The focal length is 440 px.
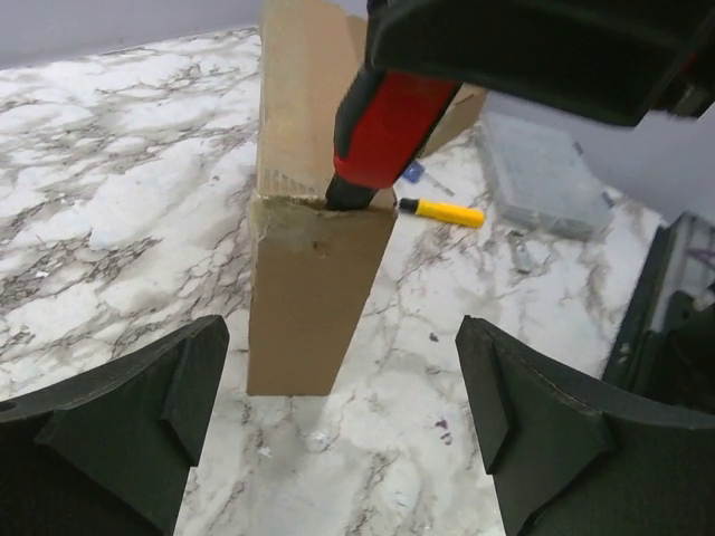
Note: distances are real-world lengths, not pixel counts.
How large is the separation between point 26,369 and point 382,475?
24.8 centimetres

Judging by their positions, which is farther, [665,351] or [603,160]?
[603,160]

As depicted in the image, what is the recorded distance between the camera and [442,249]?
0.469m

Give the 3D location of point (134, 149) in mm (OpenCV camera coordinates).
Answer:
(-240, -132, 459)

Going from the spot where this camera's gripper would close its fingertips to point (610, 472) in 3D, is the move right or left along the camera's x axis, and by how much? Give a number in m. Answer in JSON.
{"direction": "right", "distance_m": 0.042}

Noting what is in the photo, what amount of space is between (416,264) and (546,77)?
1.068ft

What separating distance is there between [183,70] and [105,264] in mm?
356

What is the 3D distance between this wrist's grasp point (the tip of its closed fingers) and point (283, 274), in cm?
7.6

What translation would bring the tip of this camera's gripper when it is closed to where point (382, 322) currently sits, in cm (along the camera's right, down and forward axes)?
(2.5, 2.4, 23.5)

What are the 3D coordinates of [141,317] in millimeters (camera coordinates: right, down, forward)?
(-168, 34, 332)

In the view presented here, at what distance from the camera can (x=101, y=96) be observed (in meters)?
0.508

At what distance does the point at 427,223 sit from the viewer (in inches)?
19.33

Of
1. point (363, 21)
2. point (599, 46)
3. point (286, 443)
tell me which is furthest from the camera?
point (363, 21)

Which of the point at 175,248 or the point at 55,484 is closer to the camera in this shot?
the point at 55,484

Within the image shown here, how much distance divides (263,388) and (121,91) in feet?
1.424

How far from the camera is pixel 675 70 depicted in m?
0.115

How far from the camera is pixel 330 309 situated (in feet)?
0.794

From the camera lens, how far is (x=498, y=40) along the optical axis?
0.382 ft

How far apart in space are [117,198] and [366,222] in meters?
0.316

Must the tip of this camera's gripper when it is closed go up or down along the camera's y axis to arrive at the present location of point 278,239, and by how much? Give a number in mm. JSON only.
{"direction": "up", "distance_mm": 34}

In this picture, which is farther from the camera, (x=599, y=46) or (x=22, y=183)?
(x=22, y=183)

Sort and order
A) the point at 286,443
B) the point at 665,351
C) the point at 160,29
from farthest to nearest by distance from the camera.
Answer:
the point at 160,29
the point at 665,351
the point at 286,443

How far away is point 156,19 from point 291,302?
0.596 m

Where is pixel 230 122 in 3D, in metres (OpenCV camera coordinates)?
(-0.160, -0.185, 0.534)

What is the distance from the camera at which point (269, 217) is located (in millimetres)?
189

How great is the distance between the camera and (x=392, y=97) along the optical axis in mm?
138

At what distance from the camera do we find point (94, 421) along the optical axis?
77mm
